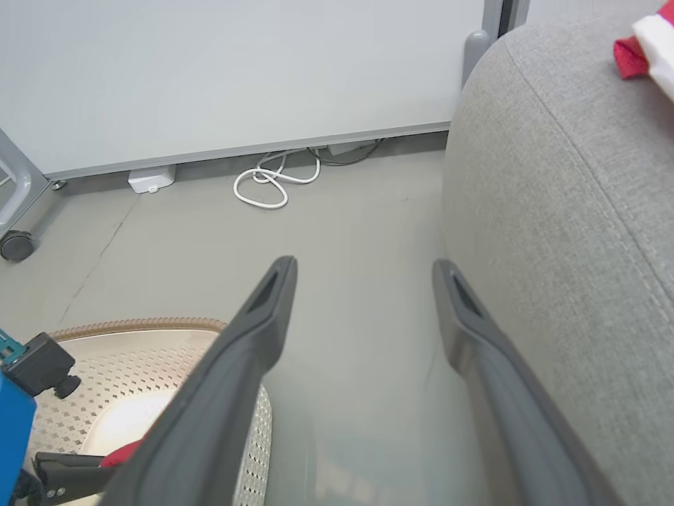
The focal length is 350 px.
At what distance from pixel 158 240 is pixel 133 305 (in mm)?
148

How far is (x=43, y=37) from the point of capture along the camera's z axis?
0.572m

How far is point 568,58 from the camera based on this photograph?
0.731 ft

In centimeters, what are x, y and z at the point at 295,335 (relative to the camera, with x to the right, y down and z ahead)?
(-6.2, 12.2, 51.5)

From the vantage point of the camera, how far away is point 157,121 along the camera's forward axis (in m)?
0.689

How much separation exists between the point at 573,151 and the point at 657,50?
0.059 metres

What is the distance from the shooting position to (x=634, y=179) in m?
0.147

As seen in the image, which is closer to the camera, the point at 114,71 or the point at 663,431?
the point at 663,431

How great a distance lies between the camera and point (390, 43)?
56.3cm

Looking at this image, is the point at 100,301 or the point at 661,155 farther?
the point at 100,301

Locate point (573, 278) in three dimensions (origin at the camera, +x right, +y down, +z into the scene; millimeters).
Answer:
(114, 12, 155)

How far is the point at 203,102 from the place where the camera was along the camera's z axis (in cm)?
65.6

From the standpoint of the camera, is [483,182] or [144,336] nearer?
[483,182]

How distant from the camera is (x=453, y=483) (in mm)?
363

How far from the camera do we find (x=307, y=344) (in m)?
0.503

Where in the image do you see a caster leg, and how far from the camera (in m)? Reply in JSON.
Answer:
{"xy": [11, 242], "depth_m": 0.713}

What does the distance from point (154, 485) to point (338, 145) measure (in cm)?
76.5

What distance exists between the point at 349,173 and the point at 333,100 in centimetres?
15.5

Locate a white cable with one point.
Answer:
(271, 183)
